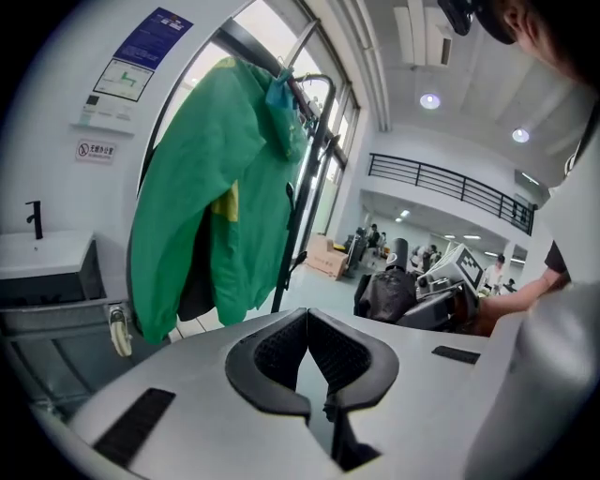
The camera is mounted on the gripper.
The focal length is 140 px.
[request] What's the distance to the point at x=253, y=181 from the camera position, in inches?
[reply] That's 12.9in.
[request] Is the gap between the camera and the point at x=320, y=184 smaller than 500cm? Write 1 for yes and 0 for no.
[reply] 1
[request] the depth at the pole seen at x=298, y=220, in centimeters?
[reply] 32.7cm, roughly.
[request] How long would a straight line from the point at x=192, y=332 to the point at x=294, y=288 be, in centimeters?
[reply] It comes to 141.3cm.
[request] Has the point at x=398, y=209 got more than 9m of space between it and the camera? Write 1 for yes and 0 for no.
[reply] 0
